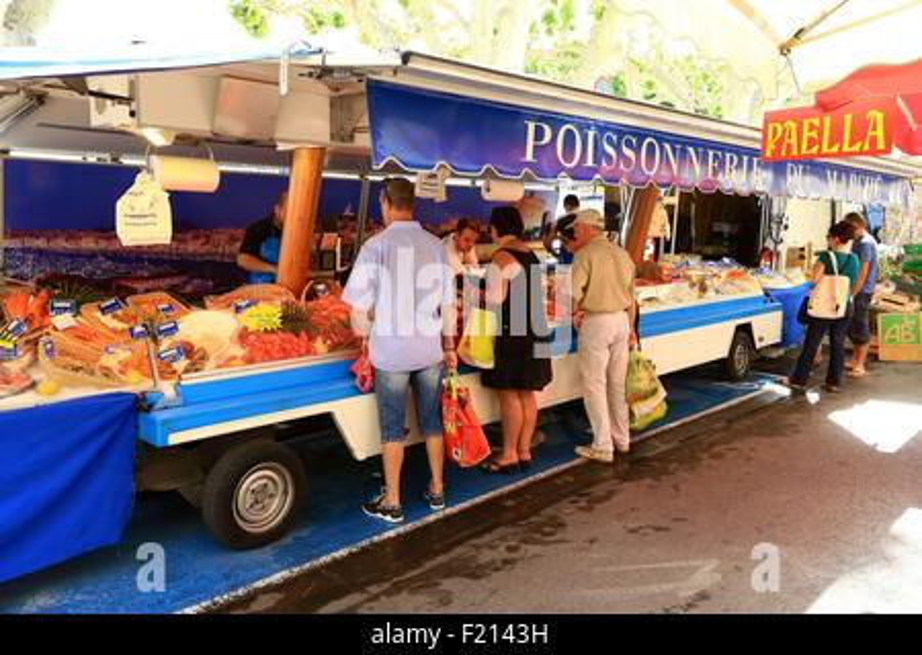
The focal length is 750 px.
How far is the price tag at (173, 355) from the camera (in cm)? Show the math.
Edges: (158, 356), (185, 352)
Real size ≈ 14.5 cm
Size in pixels = √((185 - 158)² + (356 - 352)²) = 27 px
Depth = focal length · real size / size in pixels = 750 · 14.5 / 27 = 402.8 cm
